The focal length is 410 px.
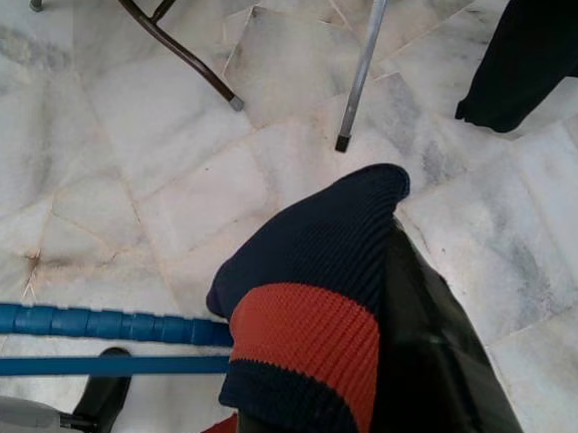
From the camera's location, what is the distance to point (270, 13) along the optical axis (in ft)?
3.03

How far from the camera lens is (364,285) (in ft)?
0.21

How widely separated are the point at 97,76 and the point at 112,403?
2.228 feet

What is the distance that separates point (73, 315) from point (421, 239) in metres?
0.68

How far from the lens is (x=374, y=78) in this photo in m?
0.86

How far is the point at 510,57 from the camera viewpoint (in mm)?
562

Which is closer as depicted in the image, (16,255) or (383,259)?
(383,259)

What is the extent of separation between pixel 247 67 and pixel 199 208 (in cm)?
33.6

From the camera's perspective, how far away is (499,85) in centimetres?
62.7

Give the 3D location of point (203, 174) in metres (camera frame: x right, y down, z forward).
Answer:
(-0.170, -0.083, 0.805)

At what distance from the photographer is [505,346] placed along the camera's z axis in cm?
68.6

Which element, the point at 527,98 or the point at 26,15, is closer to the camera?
the point at 527,98

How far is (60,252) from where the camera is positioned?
764 millimetres

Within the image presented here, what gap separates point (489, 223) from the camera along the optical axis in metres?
0.75

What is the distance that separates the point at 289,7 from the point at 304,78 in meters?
0.20

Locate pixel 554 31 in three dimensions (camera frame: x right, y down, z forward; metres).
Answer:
(0.315, -0.221, 0.488)

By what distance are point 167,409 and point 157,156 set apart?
47.2 centimetres

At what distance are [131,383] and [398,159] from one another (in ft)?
2.08

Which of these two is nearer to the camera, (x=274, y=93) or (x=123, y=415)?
(x=123, y=415)

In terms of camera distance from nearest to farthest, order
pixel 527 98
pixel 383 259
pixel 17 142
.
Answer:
pixel 383 259, pixel 527 98, pixel 17 142

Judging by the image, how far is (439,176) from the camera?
784 millimetres

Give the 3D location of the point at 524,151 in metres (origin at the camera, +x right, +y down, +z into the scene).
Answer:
(0.455, -0.126, 0.795)

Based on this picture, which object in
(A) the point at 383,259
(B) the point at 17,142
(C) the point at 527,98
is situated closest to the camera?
(A) the point at 383,259
